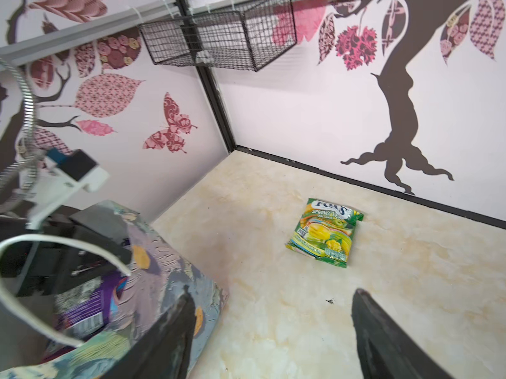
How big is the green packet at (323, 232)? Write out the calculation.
Real size ≈ 12.8 cm
Opposite edges: (315, 258), (333, 203)
Apparent size = √((333 - 315)² + (258 - 203)²) = 58 px
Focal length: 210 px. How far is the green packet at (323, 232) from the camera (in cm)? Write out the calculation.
Depth = focal length · real size / apparent size = 210 · 12.8 / 58 = 46.3 cm
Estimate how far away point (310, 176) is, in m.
0.641
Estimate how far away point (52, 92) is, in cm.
46.3
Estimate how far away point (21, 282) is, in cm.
20.4
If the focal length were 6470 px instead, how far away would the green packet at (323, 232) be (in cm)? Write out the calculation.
Depth = focal length · real size / apparent size = 6470 · 12.8 / 58 = 1427.9 cm
